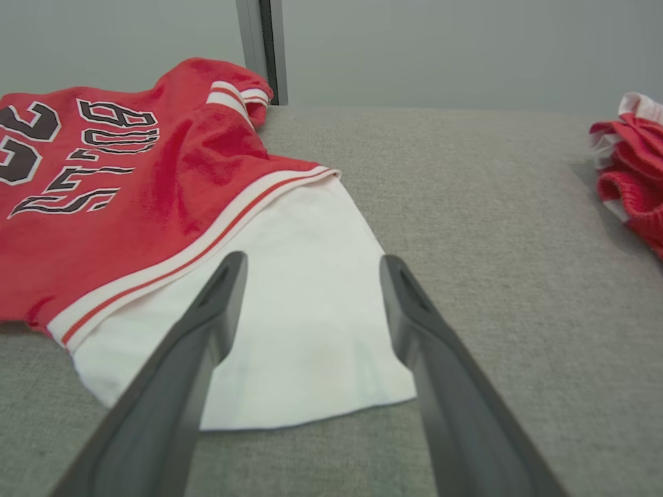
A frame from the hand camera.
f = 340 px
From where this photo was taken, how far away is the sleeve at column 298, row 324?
The distance from the camera to the sleeve at column 298, row 324 is 141 mm.
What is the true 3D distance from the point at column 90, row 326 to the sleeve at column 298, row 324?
The estimated distance from the sleeve at column 298, row 324 to the point at column 90, row 326 is 81 mm.
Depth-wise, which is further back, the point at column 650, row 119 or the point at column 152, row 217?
From the camera's viewpoint, the farther of the point at column 650, row 119 and the point at column 152, row 217 is the point at column 650, row 119.
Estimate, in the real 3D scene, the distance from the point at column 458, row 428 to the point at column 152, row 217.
Between the point at column 458, row 428 and the point at column 152, row 217, the distance is 170 mm.
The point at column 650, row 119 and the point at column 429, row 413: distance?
The straight-line distance between the point at column 650, row 119 and the point at column 429, row 413 is 263 mm.
